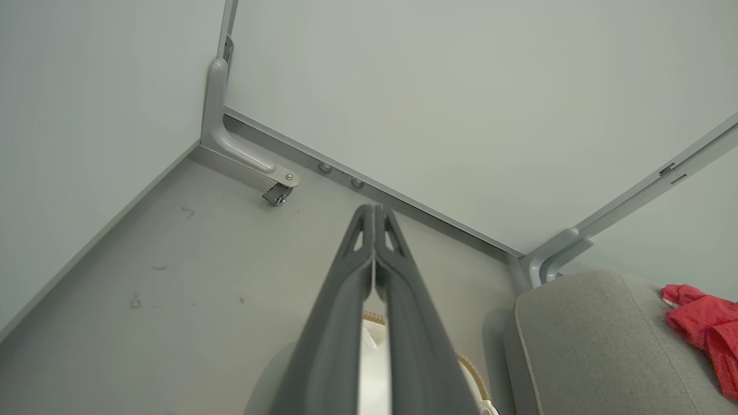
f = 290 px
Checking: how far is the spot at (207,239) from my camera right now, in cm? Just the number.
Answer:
53.3
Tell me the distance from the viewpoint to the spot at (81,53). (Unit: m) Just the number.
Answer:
0.226
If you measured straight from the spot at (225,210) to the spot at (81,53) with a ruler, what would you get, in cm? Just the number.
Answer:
38.9
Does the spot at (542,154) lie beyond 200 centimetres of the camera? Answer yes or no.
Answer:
No
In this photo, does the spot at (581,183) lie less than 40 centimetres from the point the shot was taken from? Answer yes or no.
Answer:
No
